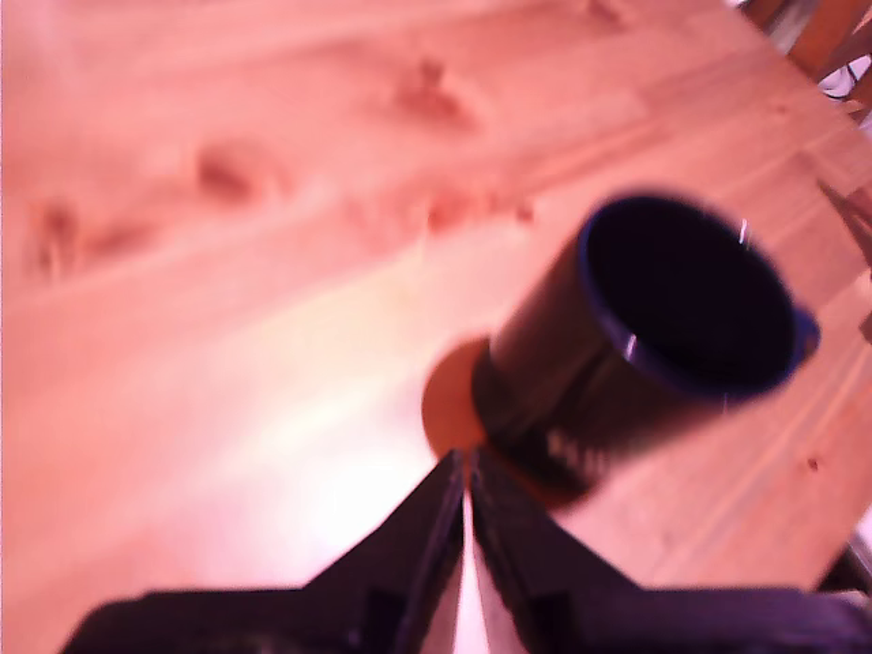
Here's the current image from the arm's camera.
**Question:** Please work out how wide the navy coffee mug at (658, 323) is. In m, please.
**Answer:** approx. 0.069 m

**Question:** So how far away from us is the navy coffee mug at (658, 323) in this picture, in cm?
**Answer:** approx. 25.4 cm

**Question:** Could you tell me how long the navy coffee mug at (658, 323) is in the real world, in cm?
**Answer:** approx. 11.8 cm

